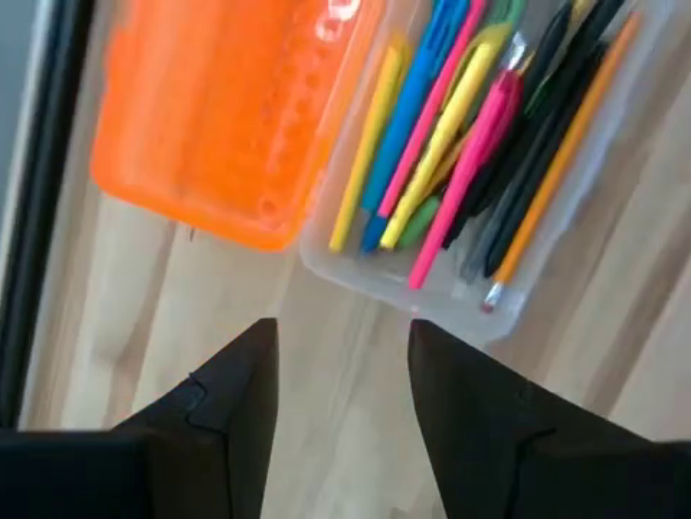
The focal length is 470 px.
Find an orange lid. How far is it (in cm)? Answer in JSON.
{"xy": [233, 71], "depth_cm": 29.5}
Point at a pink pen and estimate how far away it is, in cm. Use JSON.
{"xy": [493, 123], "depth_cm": 25.4}
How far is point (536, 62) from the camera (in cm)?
24.7
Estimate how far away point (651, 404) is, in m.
0.28
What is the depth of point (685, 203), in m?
0.26
